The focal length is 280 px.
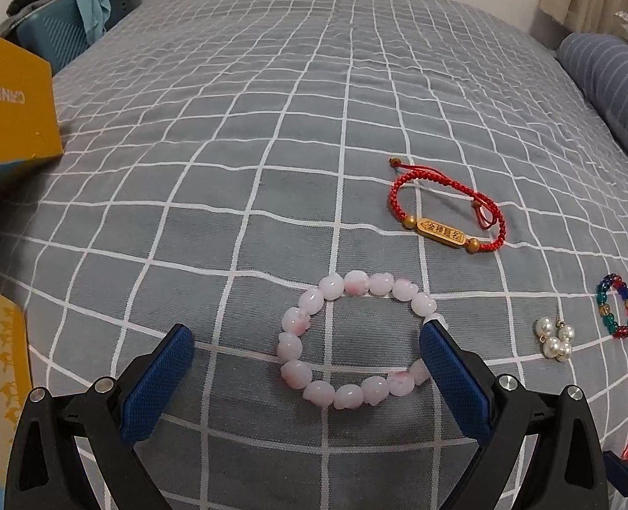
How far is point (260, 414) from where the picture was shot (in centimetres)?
9.8

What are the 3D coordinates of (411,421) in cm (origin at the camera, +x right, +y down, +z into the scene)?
(4.1, 7.0, 9.8)

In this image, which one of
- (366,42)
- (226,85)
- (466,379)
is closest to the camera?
(466,379)

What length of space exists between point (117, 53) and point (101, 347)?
2.157ft

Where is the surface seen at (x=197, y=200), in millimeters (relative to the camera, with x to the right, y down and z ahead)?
(-69, -32, 153)

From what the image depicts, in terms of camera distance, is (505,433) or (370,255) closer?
(505,433)

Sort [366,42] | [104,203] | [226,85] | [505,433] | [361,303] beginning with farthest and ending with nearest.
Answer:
[366,42]
[226,85]
[104,203]
[361,303]
[505,433]

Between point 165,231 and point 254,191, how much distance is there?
57mm

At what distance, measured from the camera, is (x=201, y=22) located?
439mm

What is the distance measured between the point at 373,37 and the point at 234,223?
44.1cm

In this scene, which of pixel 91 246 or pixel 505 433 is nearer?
pixel 505 433

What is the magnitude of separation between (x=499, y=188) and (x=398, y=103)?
128mm

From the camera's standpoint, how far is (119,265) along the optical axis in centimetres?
12.8

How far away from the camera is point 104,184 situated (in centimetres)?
16.2

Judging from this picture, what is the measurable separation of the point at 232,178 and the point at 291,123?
2.90 inches

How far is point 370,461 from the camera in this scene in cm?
8.9

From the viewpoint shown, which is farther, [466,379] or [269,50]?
[269,50]

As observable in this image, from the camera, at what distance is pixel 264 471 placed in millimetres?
85

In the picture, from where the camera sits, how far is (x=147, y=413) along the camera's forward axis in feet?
0.209

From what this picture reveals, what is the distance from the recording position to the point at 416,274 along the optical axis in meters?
0.136

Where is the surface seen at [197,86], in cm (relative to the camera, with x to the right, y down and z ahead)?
(-12.8, -18.7, 24.9)

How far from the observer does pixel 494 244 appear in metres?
0.141

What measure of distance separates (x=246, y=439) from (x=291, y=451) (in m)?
0.018
